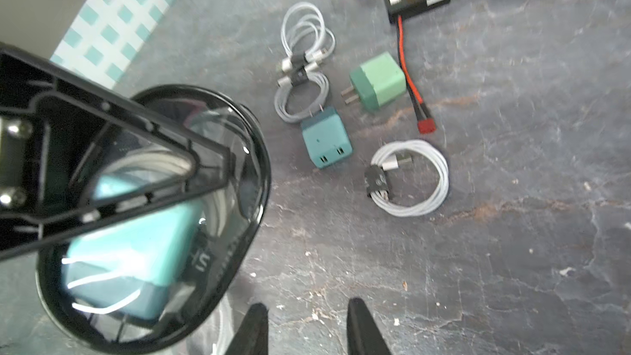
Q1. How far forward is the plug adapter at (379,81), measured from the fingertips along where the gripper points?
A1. That'd be 22.7cm.

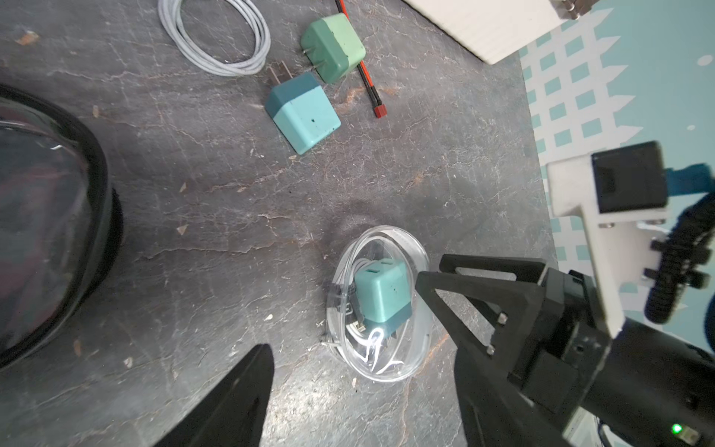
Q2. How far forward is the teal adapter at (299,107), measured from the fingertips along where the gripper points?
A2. That'd be 13.4cm.

